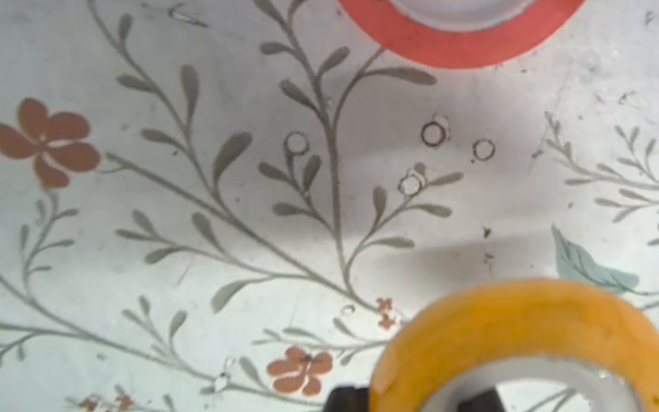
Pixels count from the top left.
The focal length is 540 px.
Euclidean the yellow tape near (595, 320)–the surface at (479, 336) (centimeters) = 1.8
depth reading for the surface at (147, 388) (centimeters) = 15.6
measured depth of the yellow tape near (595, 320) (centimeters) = 8.1
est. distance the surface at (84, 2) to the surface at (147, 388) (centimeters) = 9.1
